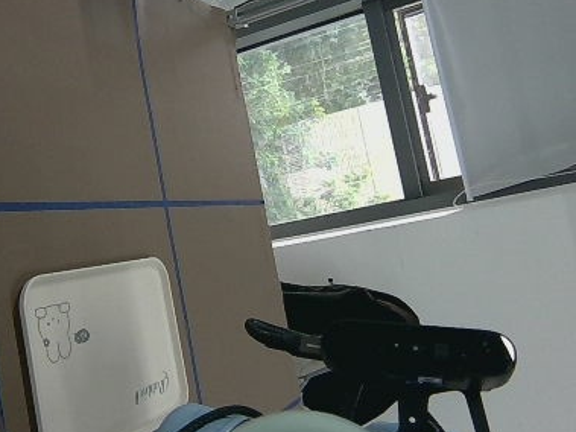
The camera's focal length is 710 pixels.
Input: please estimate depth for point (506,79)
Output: 98.8 inches.
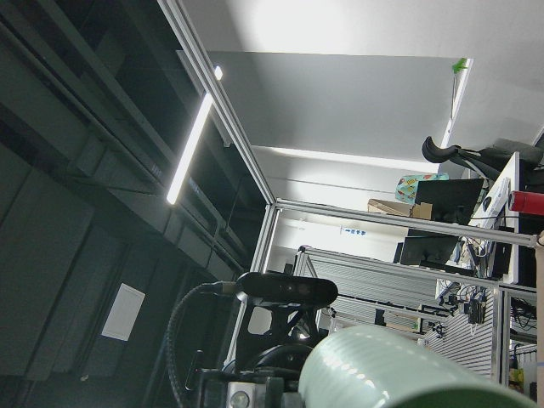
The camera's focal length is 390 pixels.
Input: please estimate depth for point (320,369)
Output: 7.7 inches.
